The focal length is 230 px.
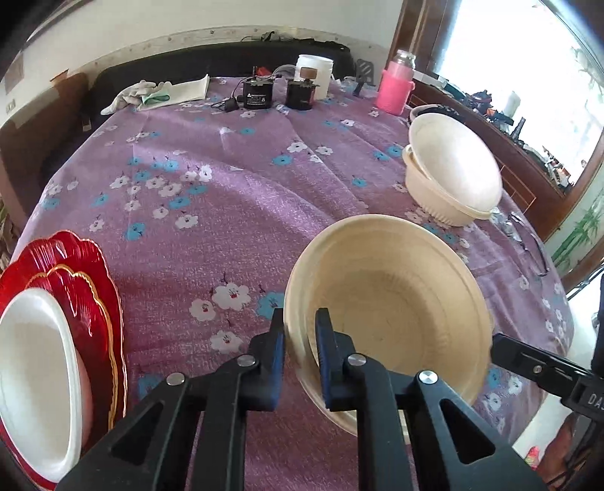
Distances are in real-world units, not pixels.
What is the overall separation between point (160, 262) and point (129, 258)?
0.034 metres

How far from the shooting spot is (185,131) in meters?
0.296

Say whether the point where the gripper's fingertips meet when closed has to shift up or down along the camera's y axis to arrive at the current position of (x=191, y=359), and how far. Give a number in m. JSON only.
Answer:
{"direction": "down", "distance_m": 0.032}

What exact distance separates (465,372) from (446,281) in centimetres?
7.0

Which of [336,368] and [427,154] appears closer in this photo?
[336,368]

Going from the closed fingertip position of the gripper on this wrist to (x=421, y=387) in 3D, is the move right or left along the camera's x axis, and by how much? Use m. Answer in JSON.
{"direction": "right", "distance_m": 0.039}

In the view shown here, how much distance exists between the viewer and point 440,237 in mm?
238

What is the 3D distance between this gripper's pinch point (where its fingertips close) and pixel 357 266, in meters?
0.056

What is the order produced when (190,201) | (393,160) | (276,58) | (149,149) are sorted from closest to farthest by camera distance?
(190,201), (149,149), (393,160), (276,58)

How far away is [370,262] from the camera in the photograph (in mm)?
162

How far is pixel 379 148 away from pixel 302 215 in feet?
0.756

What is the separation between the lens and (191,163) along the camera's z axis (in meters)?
0.233

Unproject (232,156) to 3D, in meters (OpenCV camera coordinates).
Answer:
(-0.085, -0.121, 0.262)

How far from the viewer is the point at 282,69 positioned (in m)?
0.376

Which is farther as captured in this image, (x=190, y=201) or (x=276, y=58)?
(x=276, y=58)

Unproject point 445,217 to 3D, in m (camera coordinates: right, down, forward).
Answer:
(0.174, -0.045, 0.239)

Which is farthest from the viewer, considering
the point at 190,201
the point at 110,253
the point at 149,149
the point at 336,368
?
the point at 149,149

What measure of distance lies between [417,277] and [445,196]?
0.112 m

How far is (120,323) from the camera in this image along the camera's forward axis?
0.303 ft

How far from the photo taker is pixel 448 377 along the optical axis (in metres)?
0.113

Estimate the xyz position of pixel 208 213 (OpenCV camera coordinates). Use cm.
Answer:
(-8.7, -3.8, 20.5)

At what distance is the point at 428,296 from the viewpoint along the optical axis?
0.156m

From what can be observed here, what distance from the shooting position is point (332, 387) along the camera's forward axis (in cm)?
7.0

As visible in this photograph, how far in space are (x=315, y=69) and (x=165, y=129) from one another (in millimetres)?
309

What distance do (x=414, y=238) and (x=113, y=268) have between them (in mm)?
248

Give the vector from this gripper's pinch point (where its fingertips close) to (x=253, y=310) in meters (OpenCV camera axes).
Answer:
(-0.033, 0.004, 0.026)

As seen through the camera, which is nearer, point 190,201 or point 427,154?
point 190,201
